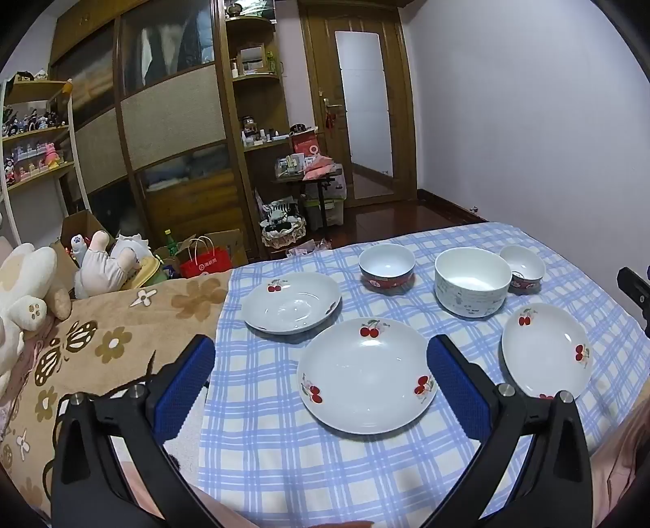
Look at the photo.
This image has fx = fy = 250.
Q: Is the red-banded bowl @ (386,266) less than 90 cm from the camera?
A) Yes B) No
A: A
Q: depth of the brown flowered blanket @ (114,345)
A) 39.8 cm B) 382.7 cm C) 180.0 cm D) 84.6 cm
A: A
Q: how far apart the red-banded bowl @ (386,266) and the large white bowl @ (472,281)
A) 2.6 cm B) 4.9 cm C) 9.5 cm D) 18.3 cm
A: D
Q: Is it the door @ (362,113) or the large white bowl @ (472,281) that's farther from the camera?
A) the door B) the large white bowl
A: A
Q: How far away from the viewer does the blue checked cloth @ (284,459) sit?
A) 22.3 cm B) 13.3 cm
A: A
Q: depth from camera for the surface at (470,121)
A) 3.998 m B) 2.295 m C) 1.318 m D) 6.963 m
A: C
